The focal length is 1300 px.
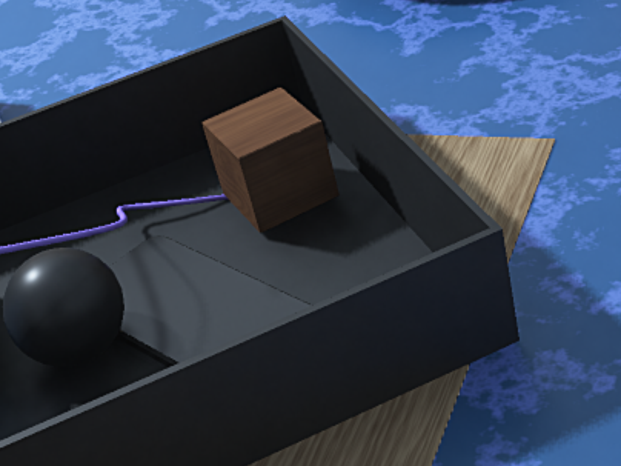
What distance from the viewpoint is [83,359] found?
0.72 metres

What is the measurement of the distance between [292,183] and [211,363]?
20.5 cm

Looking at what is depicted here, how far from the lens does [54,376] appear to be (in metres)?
0.74

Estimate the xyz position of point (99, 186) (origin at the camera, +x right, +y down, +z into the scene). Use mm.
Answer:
(-144, -31, 888)

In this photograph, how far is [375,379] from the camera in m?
0.66

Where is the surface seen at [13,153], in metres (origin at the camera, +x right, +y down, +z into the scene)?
(-0.194, -0.052, 0.852)

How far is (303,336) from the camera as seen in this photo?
2.069 ft

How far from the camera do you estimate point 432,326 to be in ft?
2.17

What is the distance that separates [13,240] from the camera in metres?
0.86

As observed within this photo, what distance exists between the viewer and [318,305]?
2.061ft

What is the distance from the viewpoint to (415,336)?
0.66 meters
